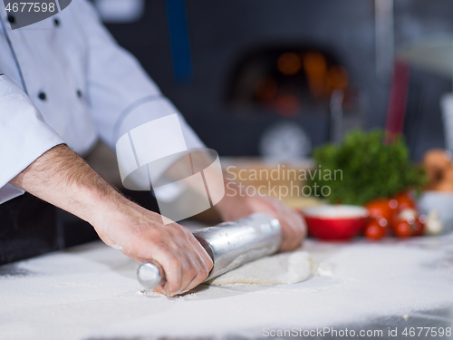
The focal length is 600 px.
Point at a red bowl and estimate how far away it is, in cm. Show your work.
Pixel: (335, 221)
Opposite edges: (306, 222), (366, 219)
Size in the image = sqrt((366 - 306)^2 + (222 - 219)^2) = 60 px
True size: about 12.4 cm
Distance = focal length * true size / size in the image = 600 * 12.4 / 60 = 124.0 cm
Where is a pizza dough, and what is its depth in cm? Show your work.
Pixel: (270, 270)
Opposite edges: (208, 282), (311, 263)
Size in the image = sqrt((311 - 208)^2 + (282 - 263)^2) = 105 px
True size: about 17.1 cm
Distance = focal length * true size / size in the image = 600 * 17.1 / 105 = 97.7 cm
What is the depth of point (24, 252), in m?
1.091
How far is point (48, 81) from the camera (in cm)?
114.4
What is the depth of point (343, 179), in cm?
137.8
